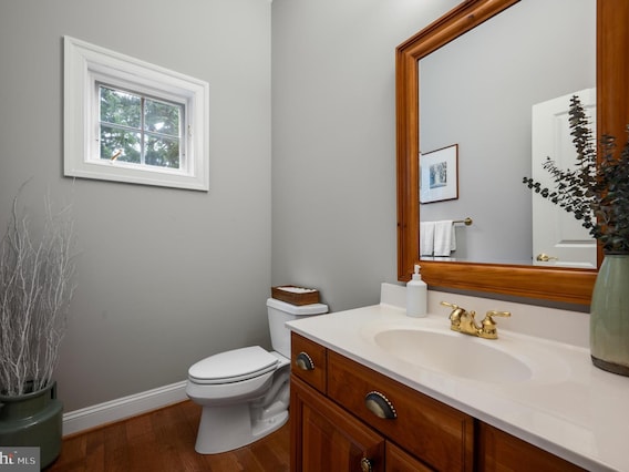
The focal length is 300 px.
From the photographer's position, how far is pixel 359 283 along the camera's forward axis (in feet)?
5.00

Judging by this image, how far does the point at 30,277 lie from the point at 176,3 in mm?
1785

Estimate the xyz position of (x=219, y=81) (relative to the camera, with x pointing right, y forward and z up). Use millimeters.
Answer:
(-646, 2059, 1057)

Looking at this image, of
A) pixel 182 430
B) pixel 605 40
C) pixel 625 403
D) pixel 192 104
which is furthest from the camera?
pixel 192 104

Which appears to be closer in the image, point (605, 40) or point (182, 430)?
point (605, 40)

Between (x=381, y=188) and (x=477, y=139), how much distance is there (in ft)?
1.47

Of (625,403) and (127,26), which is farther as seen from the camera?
(127,26)

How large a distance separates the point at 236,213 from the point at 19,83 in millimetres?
1253

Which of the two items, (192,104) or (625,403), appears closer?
(625,403)

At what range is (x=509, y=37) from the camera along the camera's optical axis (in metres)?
0.98

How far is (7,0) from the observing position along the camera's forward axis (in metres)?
1.46

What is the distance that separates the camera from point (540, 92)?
91 centimetres

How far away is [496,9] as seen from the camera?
0.99 metres

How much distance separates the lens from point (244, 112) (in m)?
2.17

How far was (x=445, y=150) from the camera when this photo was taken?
3.83 ft

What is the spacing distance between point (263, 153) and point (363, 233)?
1159 mm

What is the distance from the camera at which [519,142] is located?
0.96m

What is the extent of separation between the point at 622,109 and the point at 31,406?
2377mm

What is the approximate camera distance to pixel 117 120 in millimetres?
1851

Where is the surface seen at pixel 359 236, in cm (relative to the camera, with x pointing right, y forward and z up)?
(23, 153, 0)

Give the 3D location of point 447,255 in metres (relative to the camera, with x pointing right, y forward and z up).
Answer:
(0.51, 1.14, -0.07)

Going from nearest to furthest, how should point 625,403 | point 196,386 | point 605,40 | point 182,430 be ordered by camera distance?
point 625,403, point 605,40, point 196,386, point 182,430

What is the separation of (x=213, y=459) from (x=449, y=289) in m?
1.34
